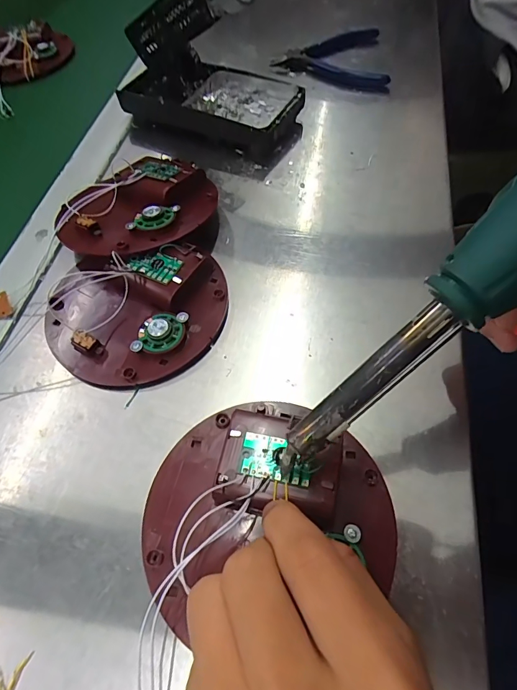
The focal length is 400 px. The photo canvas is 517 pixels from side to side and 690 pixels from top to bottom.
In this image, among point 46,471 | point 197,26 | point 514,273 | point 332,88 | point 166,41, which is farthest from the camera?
point 332,88

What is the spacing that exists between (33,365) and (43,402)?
2.8 centimetres

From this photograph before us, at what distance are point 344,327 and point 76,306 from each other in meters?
0.18

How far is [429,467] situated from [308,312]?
0.15 m

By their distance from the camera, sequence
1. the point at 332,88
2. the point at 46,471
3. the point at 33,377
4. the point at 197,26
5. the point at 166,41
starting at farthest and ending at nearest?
the point at 332,88
the point at 166,41
the point at 197,26
the point at 33,377
the point at 46,471

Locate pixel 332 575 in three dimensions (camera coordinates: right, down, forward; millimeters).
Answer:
(23, 73, 129)

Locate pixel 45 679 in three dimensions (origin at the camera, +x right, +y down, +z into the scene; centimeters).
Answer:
(-9.3, 14.7, 17.7)

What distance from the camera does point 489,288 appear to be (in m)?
0.14

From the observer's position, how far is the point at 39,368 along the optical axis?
26.0 cm

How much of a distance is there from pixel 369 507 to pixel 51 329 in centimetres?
22.5

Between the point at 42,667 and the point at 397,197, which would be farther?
the point at 397,197

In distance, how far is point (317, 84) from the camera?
1.405 ft

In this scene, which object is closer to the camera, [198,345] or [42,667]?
[42,667]

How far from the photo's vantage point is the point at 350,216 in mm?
358

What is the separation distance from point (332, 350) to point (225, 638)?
16.6 centimetres

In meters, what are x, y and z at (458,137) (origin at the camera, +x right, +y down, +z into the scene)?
(0.358, -0.371, 0.722)

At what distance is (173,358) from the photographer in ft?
0.83

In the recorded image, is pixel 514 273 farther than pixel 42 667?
No

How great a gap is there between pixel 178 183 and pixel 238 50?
12.16 inches

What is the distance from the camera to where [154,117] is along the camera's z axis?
397mm

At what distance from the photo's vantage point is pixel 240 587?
13.3cm

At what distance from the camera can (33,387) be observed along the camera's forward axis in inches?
10.04

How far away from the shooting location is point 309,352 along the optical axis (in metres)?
0.25
